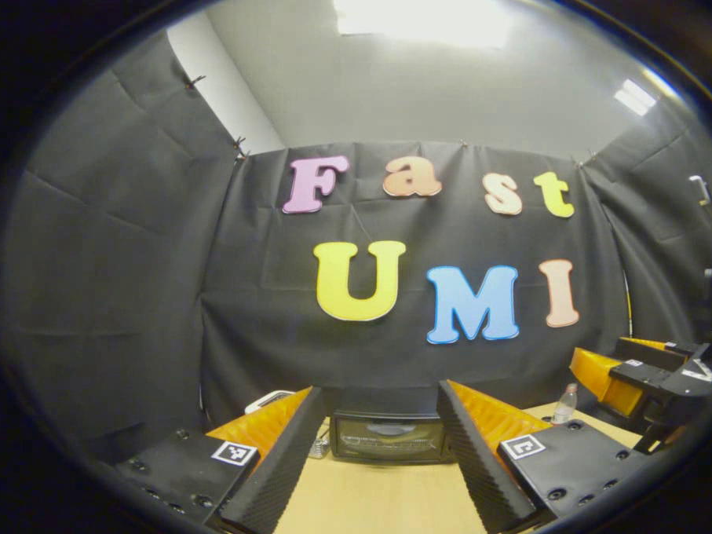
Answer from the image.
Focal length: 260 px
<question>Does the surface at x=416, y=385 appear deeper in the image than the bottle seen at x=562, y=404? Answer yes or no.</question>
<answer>Yes</answer>
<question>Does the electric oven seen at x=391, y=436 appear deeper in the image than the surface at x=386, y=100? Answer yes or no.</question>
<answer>No</answer>
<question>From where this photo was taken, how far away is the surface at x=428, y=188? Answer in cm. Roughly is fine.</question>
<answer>Its depth is about 108 cm.</answer>
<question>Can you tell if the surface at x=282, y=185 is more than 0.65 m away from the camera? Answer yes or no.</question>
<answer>Yes</answer>
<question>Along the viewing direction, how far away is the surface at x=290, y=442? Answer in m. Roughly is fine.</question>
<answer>Approximately 0.08 m.</answer>
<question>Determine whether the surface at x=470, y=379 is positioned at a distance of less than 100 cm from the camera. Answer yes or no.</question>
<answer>Yes</answer>
